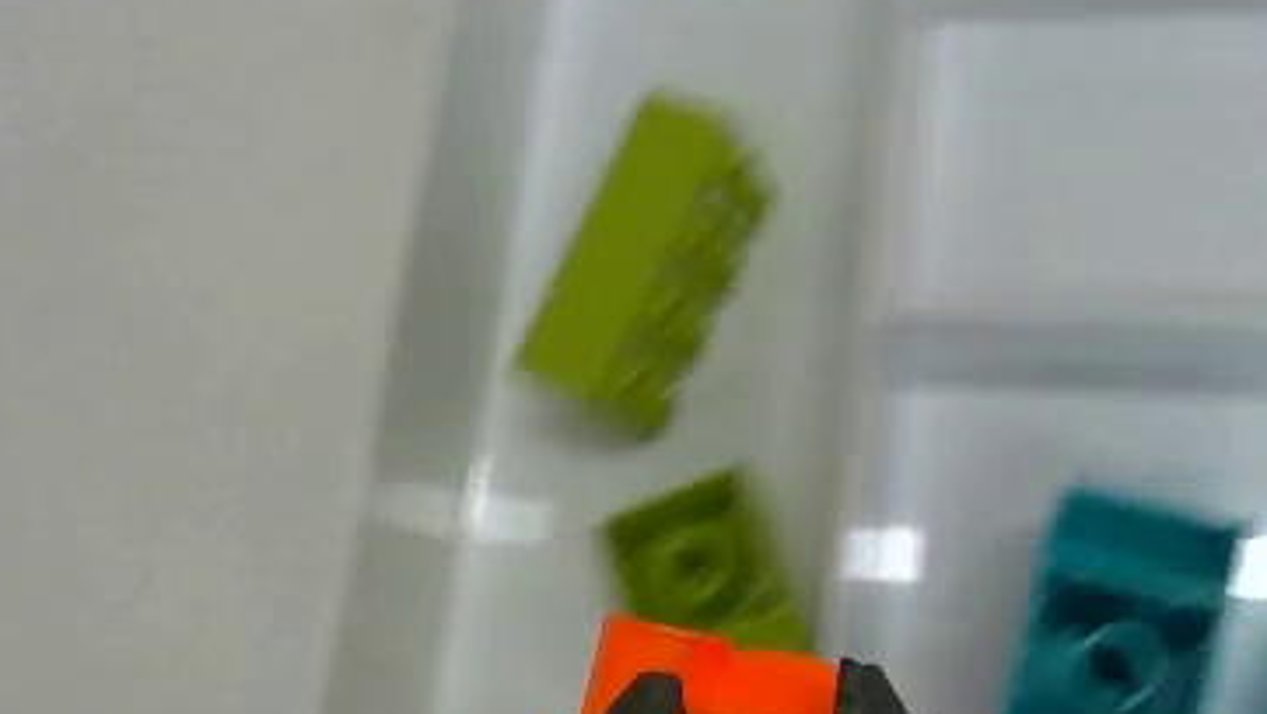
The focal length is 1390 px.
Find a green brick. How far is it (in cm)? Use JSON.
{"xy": [670, 229], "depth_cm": 26.8}
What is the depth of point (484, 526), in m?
0.299
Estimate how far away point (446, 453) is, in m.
0.296
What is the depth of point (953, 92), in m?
0.289
